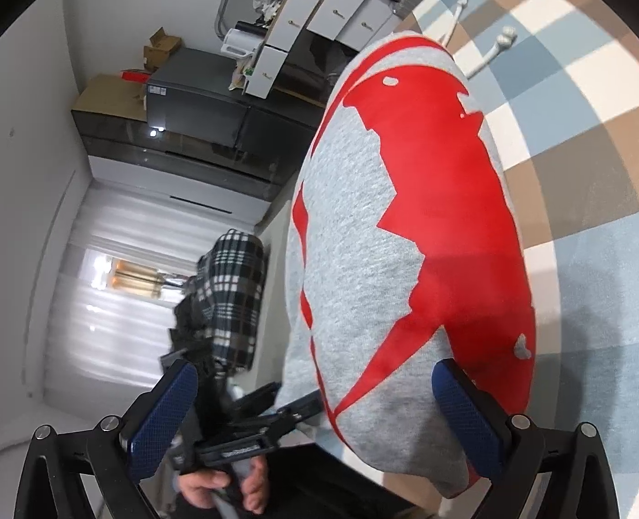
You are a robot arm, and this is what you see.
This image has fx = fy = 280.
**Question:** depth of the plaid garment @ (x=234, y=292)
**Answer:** Close to 0.448 metres.

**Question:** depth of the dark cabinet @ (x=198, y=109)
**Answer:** Close to 1.502 metres.

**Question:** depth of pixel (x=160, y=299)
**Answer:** Close to 2.640 metres.

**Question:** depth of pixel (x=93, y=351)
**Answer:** Close to 2.106 metres.

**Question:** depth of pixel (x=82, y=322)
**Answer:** Close to 2.106 metres.

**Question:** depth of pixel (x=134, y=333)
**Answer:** Close to 2.389 metres.

